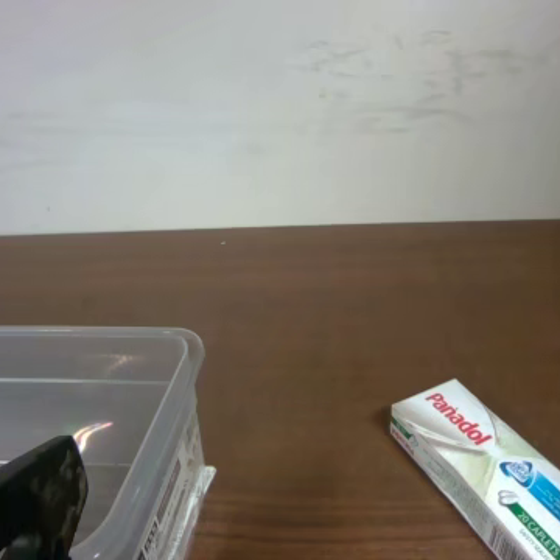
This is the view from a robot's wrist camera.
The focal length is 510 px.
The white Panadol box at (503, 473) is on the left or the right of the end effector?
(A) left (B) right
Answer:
B
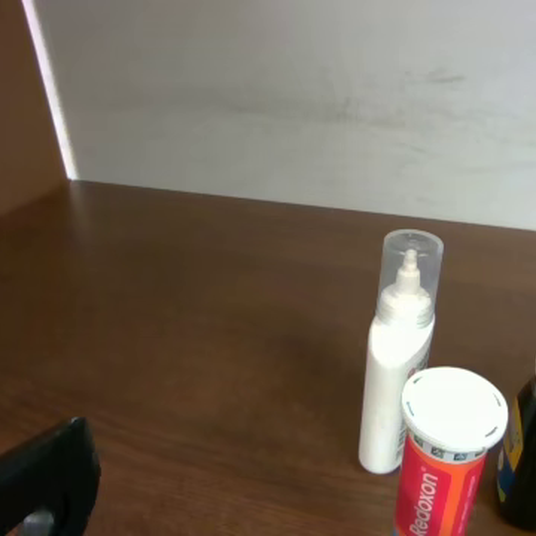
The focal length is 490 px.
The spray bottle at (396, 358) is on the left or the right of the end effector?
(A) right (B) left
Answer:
A
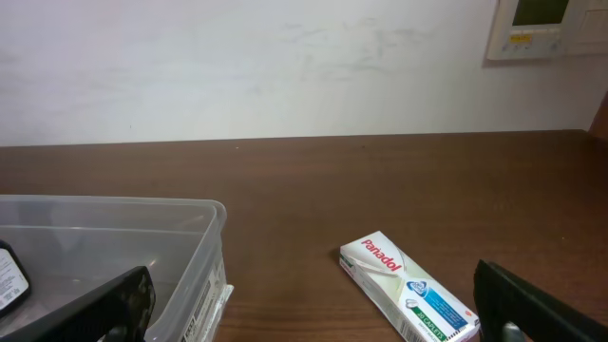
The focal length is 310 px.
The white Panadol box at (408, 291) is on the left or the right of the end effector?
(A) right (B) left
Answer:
A
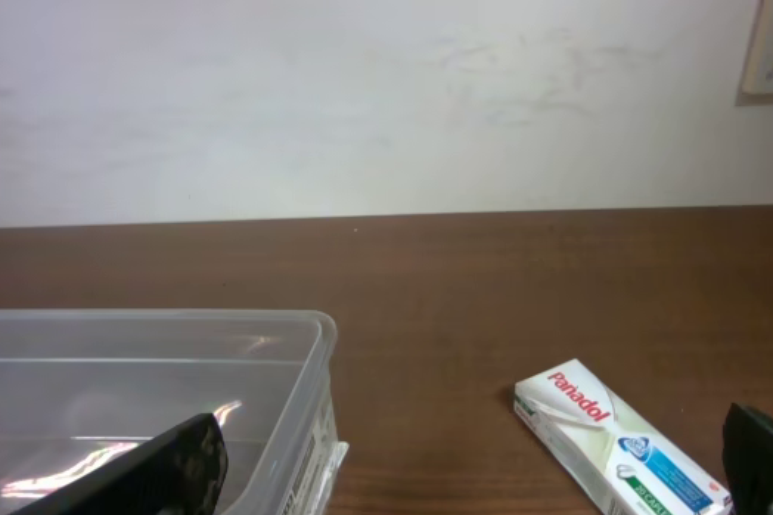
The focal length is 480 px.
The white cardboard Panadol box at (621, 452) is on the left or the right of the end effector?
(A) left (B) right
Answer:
B
